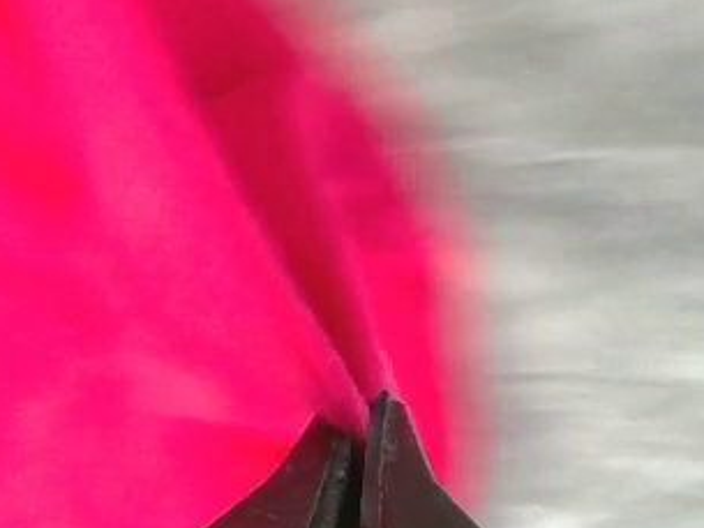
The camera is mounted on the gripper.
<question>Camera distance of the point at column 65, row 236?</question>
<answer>Approximately 21.6 cm.</answer>
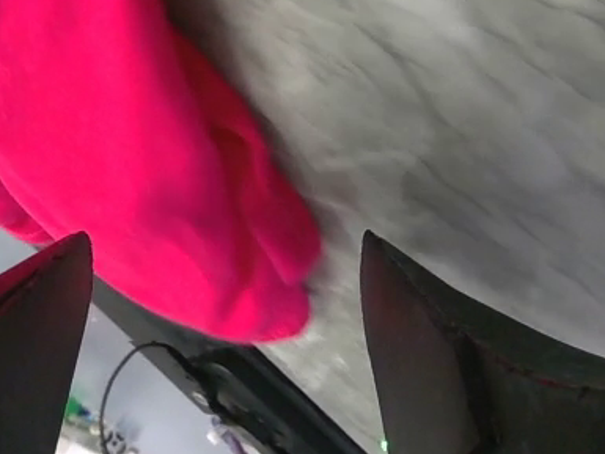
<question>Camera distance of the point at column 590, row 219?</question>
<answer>Approximately 12.2 cm.</answer>
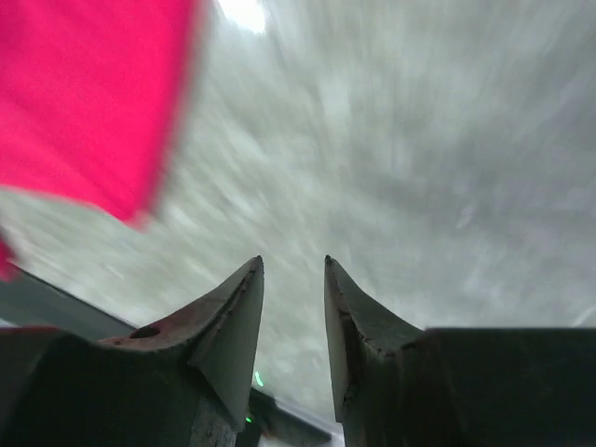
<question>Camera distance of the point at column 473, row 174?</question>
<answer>Approximately 16.6 cm.</answer>
